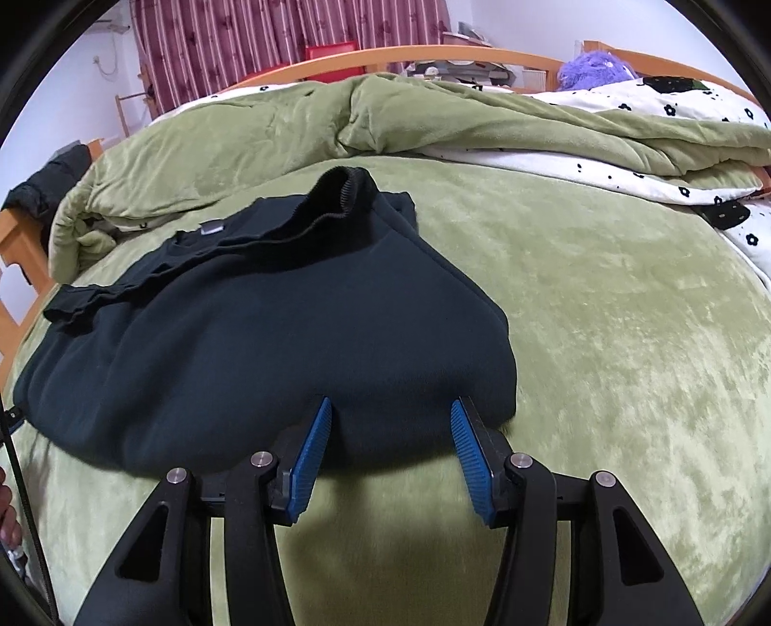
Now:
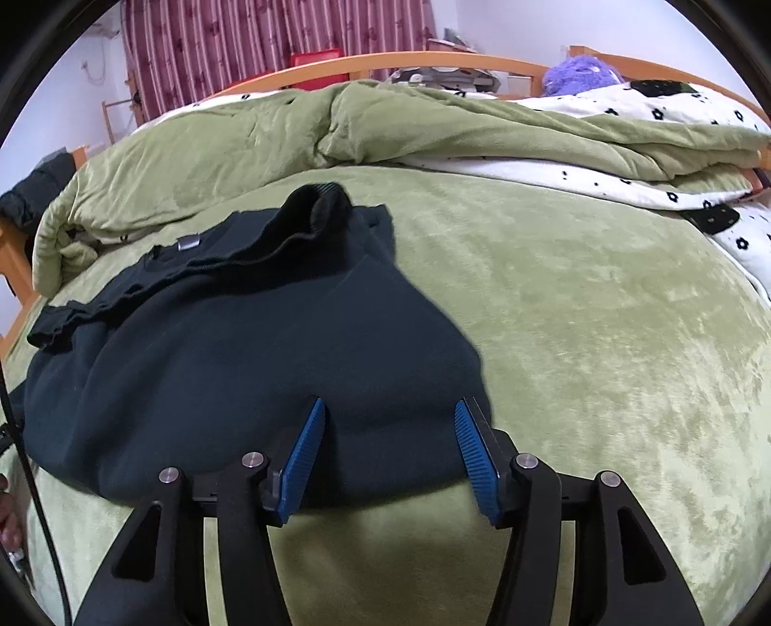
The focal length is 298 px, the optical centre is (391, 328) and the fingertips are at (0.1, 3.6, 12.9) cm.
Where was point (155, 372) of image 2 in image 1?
[189, 343]
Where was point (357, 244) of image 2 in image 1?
[385, 226]
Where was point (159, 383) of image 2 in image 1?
[193, 353]
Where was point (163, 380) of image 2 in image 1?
[197, 349]
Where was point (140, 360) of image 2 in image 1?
[174, 332]
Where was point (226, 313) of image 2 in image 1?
[261, 287]
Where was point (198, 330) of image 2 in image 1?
[232, 302]
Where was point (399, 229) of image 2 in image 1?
[421, 216]
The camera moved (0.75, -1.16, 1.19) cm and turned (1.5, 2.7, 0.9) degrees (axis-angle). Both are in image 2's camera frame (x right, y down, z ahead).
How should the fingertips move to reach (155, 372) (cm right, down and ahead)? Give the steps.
In image 1: (189, 343)
Lens distortion: too large to triangulate
Depth ≈ 14.6 cm
Right of the camera ≈ -15.2 cm
Down from the camera ≈ 2.9 cm
Offset = (right, down, depth) − fingertips = (-15.2, 2.9, 14.6) − (0.1, 3.6, 12.9) = (-15.3, -0.7, 1.7) cm
Would the fingertips close on that exact spot? no
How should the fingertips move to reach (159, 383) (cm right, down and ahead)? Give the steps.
In image 1: (193, 353)
Lens distortion: too large to triangulate
Depth ≈ 14.3 cm
Right of the camera ≈ -14.6 cm
Down from the camera ≈ 3.5 cm
Offset = (right, down, depth) − fingertips = (-14.6, 3.5, 14.3) − (0.1, 3.6, 12.9) = (-14.7, -0.1, 1.4) cm
Would the fingertips close on that exact spot? no
